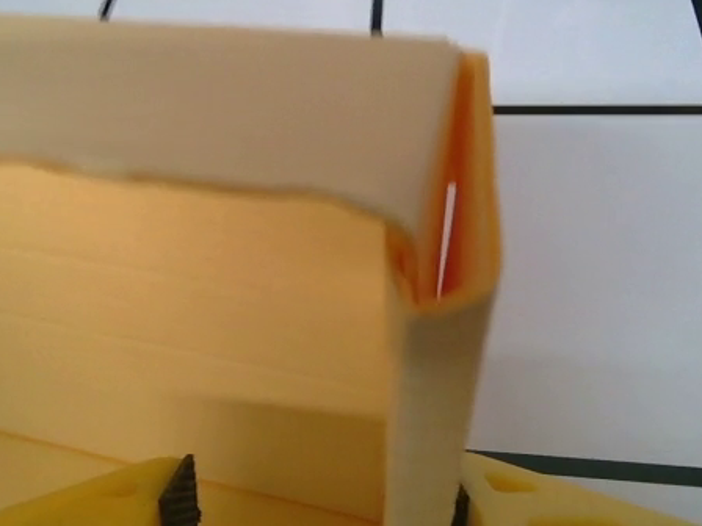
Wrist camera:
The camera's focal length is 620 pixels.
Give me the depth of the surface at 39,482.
13.5 cm.

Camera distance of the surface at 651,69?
18.8 cm.

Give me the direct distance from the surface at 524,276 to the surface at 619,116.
6.0 cm.

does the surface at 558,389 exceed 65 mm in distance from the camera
Yes.

